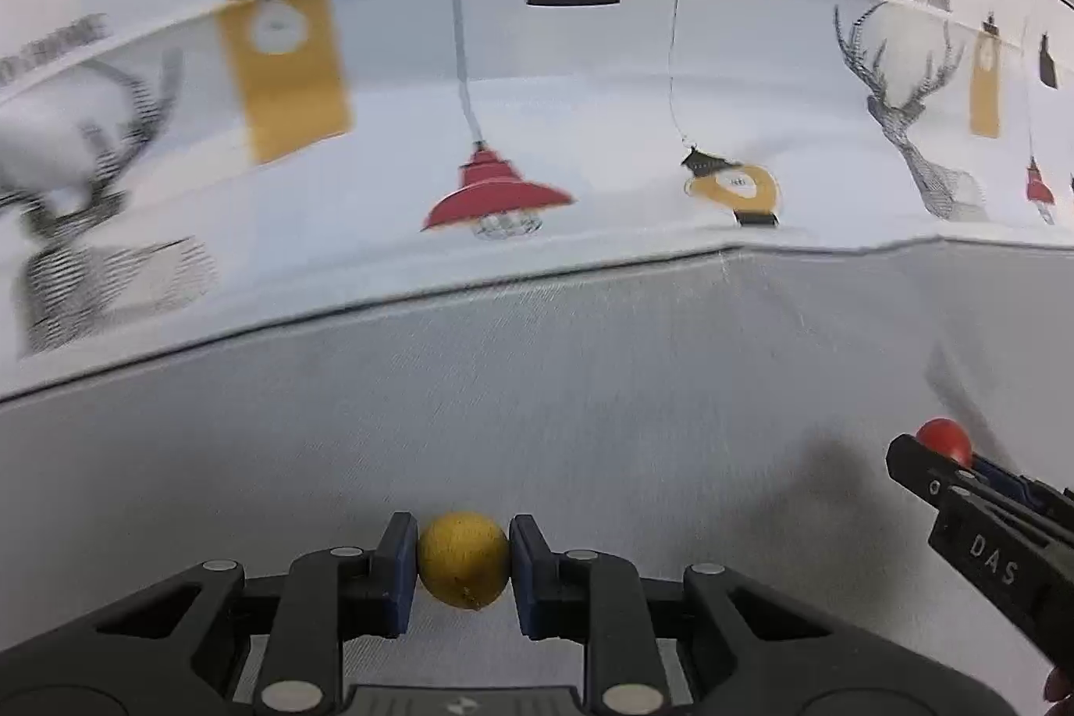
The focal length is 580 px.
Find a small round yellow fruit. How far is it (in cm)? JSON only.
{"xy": [463, 557], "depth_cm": 12.8}
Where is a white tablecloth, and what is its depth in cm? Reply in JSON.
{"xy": [560, 138], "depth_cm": 31.1}
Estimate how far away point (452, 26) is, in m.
0.275
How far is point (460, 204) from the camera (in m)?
0.295
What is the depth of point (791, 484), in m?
0.229
